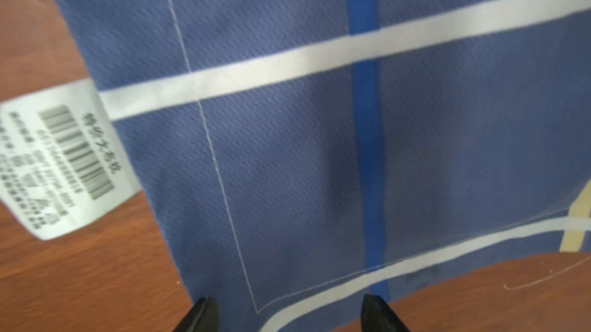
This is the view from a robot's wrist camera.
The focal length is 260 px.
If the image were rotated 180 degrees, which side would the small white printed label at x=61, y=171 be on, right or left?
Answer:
right
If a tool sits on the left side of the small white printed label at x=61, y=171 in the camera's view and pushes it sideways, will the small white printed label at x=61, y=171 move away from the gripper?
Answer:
no
